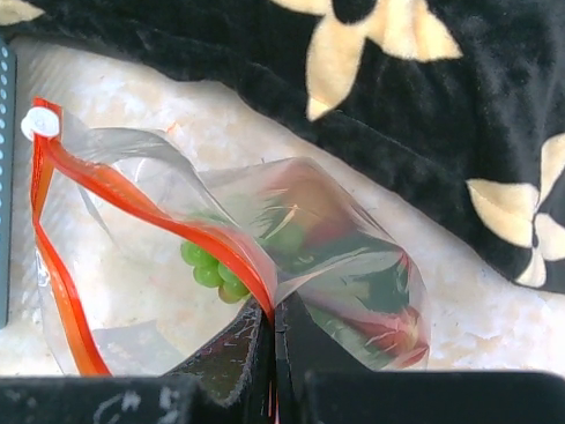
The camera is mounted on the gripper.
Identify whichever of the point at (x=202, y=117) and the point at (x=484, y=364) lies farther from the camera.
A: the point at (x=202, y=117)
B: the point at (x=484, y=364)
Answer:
A
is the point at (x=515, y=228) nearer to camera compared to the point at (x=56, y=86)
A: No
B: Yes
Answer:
B
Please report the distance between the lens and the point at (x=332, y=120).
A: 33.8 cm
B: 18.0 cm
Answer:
A
